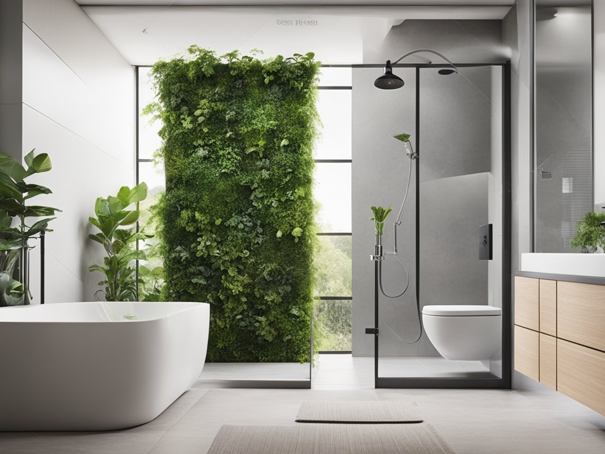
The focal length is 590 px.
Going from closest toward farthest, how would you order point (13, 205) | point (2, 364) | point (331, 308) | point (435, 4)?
point (2, 364), point (13, 205), point (435, 4), point (331, 308)

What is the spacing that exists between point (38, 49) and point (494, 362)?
3844mm

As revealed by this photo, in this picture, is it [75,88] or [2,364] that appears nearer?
[2,364]

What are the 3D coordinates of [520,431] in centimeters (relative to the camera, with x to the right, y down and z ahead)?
(114, 107, 302)

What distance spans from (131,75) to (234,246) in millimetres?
2037

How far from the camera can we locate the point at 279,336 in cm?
514

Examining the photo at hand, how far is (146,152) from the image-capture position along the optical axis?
6.03 metres

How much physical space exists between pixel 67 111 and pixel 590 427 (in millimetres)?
4093

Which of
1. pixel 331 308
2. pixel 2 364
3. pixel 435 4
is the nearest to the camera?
pixel 2 364

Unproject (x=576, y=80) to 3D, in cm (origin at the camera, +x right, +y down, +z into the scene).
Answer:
(168, -90, 353)

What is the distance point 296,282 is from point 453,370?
1.58m

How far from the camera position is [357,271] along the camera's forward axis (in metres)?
5.10

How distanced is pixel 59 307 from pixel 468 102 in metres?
3.16

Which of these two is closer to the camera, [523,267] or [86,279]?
[523,267]

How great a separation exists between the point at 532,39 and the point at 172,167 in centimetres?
308

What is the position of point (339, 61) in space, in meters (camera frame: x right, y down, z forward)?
(0.34, -1.49, 5.35)

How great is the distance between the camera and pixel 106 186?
5.29 m

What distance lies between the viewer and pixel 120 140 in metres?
5.63

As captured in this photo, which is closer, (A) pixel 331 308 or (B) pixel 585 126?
(B) pixel 585 126

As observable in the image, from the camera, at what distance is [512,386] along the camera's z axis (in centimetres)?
412

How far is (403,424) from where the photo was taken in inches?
126

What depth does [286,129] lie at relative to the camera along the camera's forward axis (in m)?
5.15

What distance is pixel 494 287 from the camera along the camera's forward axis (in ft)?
13.7
